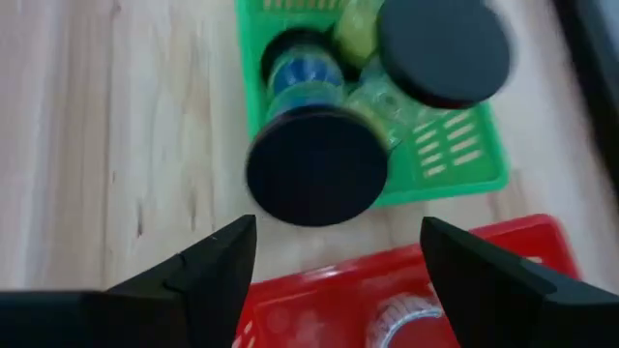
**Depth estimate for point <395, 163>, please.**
Approximately 19.0 cm.

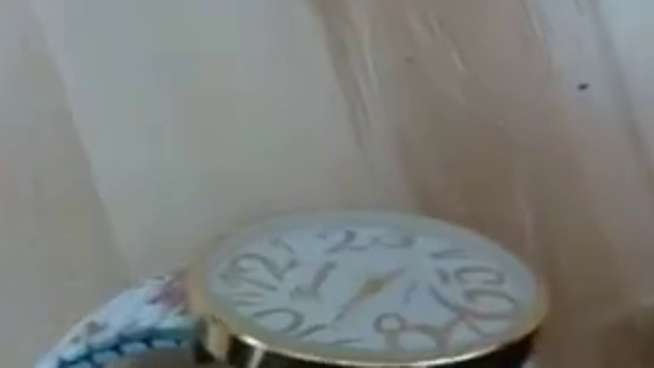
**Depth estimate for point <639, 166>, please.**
Approximately 10.3 cm.

